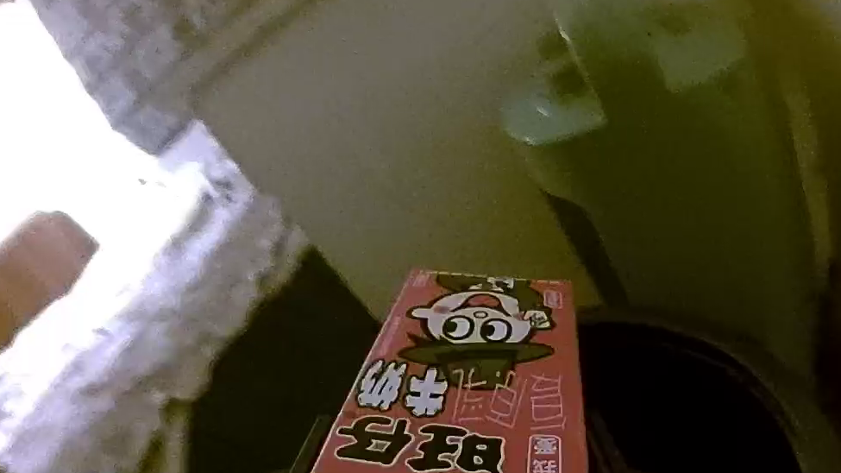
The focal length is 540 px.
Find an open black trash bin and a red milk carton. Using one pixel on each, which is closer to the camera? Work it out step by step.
Open black trash bin: at (749, 400), depth ≈ 20.2 cm
Red milk carton: at (461, 409), depth ≈ 10.9 cm
Depths: 10.9 < 20.2
Answer: red milk carton
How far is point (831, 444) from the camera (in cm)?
15.7
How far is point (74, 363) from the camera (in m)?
1.369
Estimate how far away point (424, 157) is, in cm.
53.9
